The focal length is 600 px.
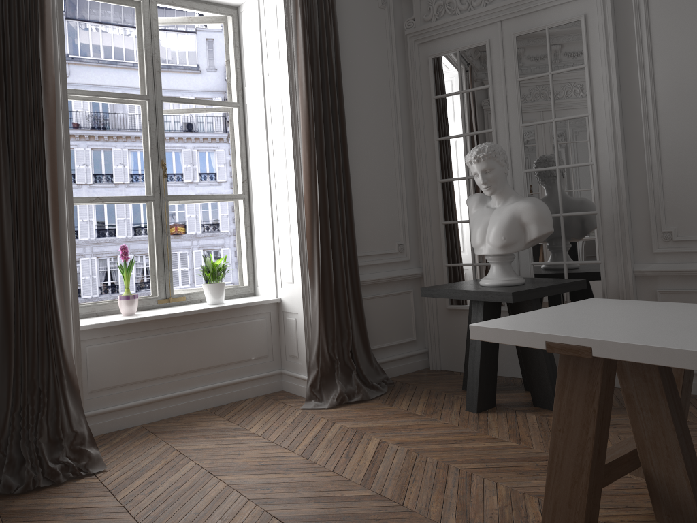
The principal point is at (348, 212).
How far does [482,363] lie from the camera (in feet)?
12.2

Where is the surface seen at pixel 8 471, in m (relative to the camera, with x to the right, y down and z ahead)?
(-1.66, 1.26, 2.94)

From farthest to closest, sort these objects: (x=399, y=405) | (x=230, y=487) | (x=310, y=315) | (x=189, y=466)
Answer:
(x=310, y=315) > (x=399, y=405) > (x=189, y=466) > (x=230, y=487)

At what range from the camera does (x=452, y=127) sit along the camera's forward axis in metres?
4.71

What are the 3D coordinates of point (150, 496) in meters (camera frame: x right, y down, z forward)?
(-0.92, 1.31, 2.78)

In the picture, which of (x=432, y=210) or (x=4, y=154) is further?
(x=432, y=210)

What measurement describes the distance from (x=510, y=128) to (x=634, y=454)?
2.57 m

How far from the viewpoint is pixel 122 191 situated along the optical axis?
703 centimetres

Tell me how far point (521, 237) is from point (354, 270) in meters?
1.25

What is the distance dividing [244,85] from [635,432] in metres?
3.68

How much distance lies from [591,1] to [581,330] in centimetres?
277

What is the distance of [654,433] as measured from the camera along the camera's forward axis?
225cm

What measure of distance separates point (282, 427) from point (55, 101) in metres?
2.27

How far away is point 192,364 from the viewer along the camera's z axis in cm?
412

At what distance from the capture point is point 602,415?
6.91 feet

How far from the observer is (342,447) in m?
3.23

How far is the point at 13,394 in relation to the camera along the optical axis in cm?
310

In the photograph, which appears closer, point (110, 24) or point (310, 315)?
point (310, 315)

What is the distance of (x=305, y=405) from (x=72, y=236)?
1831 millimetres

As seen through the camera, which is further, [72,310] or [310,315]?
[310,315]

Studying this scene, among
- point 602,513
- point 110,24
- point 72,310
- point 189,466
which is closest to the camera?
point 602,513

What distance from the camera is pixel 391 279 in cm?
471

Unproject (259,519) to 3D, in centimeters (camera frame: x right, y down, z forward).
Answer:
(-37, 126, 248)
